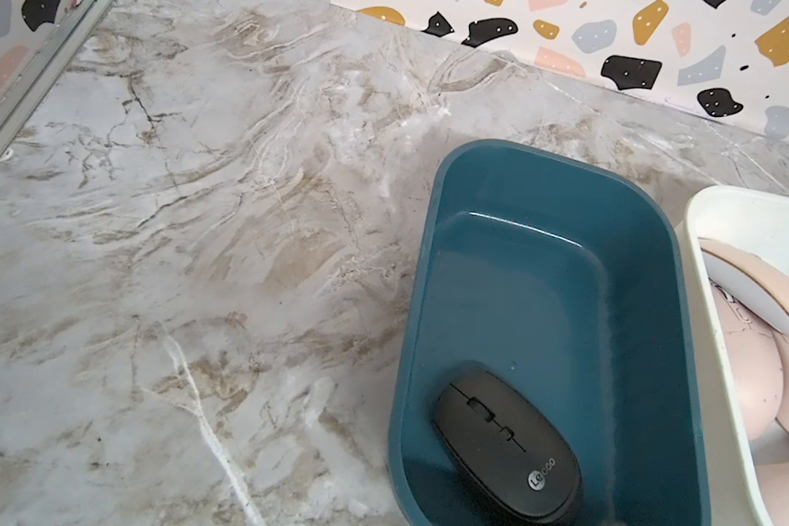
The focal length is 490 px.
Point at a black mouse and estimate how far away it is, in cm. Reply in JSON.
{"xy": [514, 456], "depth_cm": 27.4}
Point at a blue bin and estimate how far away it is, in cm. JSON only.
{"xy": [548, 285], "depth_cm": 35.9}
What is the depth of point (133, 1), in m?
0.42
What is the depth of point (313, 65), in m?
0.43
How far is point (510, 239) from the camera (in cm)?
36.9
